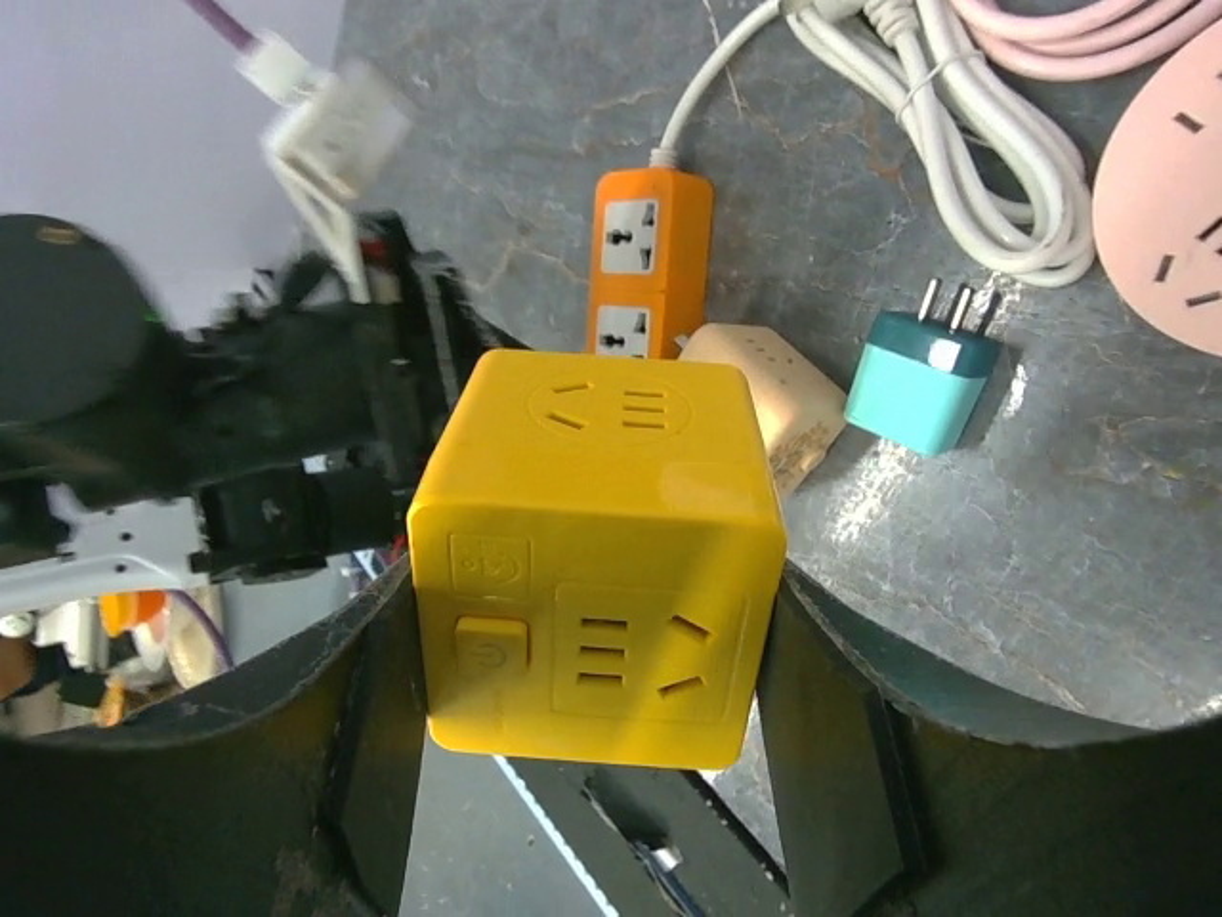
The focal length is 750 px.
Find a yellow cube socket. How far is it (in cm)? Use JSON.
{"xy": [596, 530], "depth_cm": 11.4}
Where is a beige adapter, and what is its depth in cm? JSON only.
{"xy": [799, 402], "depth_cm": 28.3}
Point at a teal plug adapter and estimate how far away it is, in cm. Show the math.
Position in the image: (923, 371)
Edge pixels: (889, 437), (961, 287)
Size in the image = √((961 - 889)² + (437 - 287)²) = 166 px
True size ≈ 6.4 cm
Depth = focal length · true size / size in the image = 750 · 6.4 / 166 = 28.9 cm
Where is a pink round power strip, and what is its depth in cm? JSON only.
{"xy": [1159, 170], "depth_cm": 21.5}
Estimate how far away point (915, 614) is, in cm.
30.7
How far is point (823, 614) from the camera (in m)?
0.105
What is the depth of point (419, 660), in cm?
12.5
